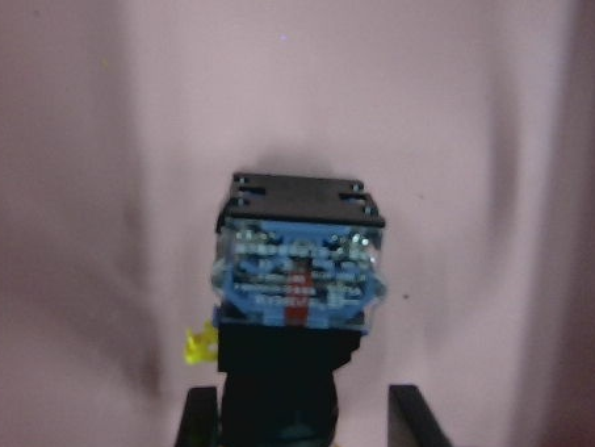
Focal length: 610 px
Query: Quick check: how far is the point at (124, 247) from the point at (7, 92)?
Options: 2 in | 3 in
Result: 2 in
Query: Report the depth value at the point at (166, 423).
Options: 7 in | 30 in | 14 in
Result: 7 in
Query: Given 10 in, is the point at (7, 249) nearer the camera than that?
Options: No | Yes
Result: Yes
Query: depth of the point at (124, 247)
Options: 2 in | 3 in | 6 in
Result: 6 in
